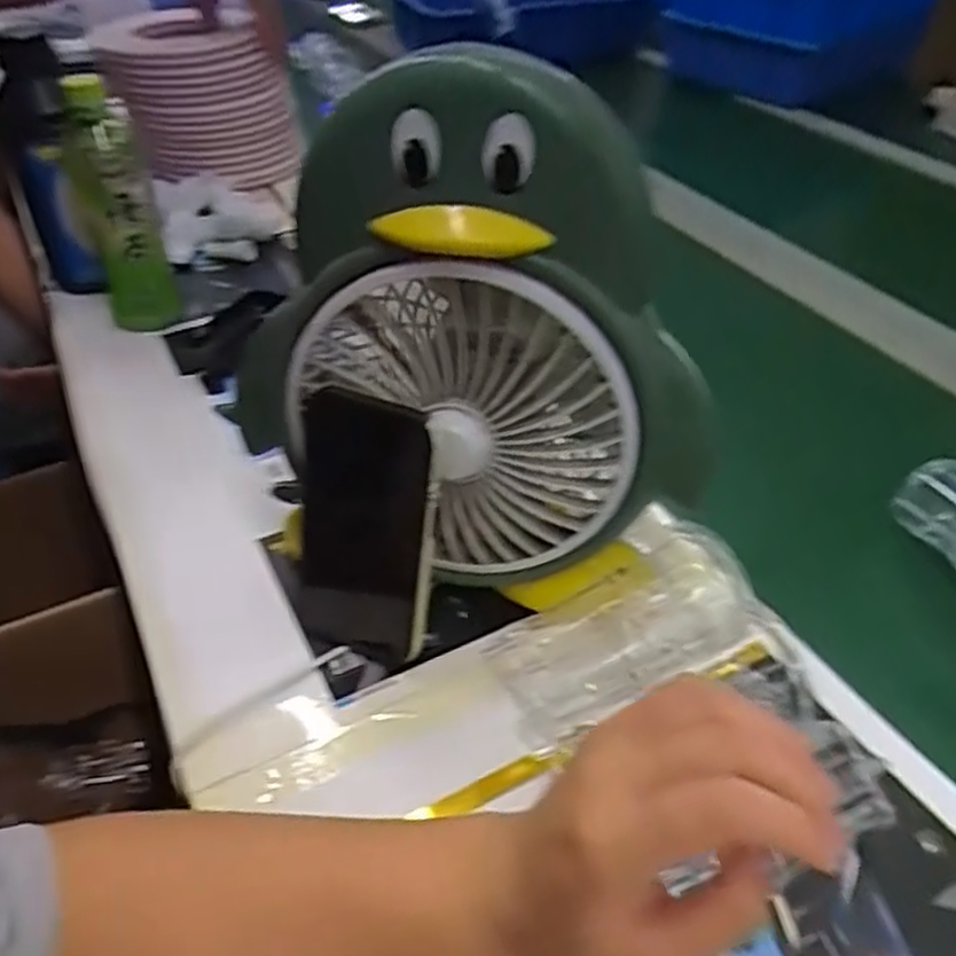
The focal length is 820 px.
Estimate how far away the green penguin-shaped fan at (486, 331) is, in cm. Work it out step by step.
Endpoints: (471, 42), (471, 584)
Physical size ~ 28.1 cm
Size in the image = 584 - 42 = 542 px
Distance from the camera = focal length * physical size / size in the image = 820 * 28.1 / 542 = 42.5 cm
